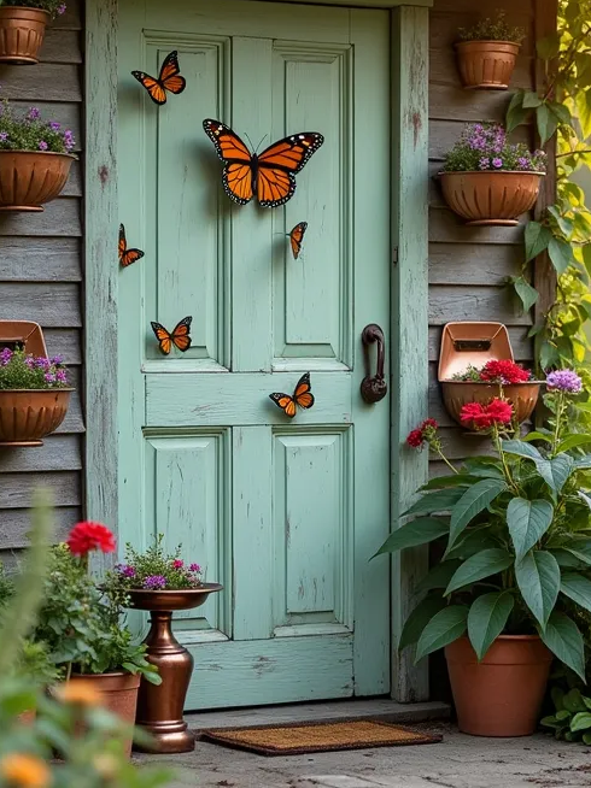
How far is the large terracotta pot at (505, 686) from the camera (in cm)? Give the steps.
Opposite edges: (445, 659), (552, 659)
True size ≈ 31.0 cm
Apparent size = 552 - 445 = 107 px
Focal length ≈ 1570 px
Distance from the camera = focal length · true size / apparent size = 1570 · 31.0 / 107 = 454.9 cm
